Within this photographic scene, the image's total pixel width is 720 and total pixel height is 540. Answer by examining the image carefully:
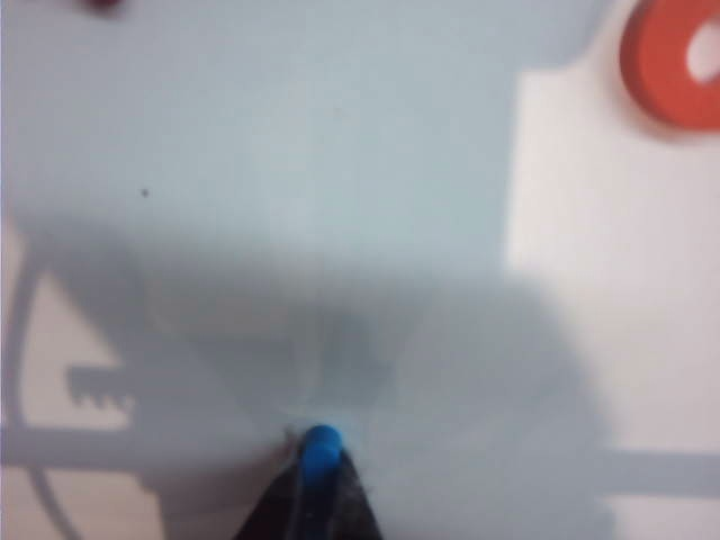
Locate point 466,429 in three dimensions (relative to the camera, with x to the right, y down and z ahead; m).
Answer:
(0.018, 0.029, 0.091)

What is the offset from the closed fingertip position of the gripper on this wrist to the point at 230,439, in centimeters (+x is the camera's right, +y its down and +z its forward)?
(-1.6, -0.6, -0.1)

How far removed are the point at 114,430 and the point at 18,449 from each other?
2.1 centimetres

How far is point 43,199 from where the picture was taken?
81 millimetres

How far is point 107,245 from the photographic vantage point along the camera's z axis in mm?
83

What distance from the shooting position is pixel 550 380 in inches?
3.42

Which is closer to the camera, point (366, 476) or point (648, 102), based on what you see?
point (648, 102)

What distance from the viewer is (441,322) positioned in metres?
0.09

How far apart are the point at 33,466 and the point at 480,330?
0.09m

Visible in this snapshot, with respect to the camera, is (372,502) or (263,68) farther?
(372,502)

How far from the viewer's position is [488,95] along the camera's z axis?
0.07 m

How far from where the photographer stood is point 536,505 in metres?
0.10

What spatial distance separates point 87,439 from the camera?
0.10 m

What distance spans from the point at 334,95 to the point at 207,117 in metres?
0.02

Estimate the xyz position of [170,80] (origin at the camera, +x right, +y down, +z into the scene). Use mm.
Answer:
(-28, -27, 73)

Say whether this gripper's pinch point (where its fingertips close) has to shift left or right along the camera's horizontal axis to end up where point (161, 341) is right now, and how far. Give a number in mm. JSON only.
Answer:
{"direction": "left", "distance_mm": 26}

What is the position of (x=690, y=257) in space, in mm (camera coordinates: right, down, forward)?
(49, -2, 79)

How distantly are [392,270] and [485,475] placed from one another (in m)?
0.04

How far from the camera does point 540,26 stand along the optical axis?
69 millimetres

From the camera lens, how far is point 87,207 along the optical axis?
8.1cm

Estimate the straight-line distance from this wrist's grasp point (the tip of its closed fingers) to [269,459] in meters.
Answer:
0.01

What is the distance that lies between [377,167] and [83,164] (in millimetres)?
45

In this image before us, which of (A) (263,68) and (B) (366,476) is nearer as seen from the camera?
(A) (263,68)
